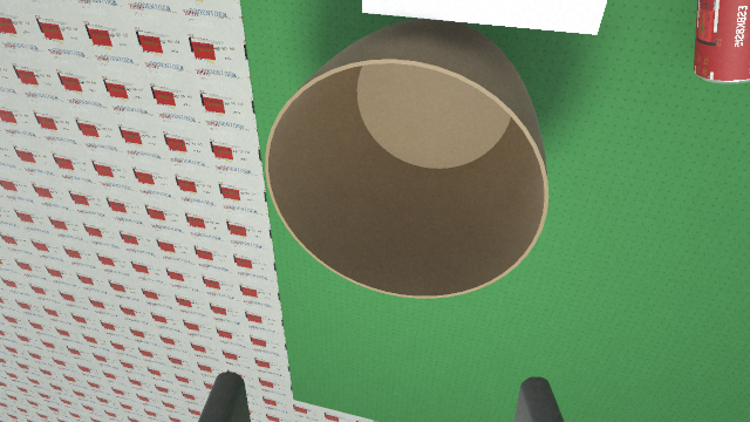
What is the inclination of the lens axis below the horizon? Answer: 50°
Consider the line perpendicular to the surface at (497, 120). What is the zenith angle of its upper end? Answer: 0°
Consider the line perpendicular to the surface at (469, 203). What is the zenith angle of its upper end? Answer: 80°
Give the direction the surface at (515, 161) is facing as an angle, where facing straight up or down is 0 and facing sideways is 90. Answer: 79°
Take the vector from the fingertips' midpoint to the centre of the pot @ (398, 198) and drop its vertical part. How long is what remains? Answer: 0.173 m
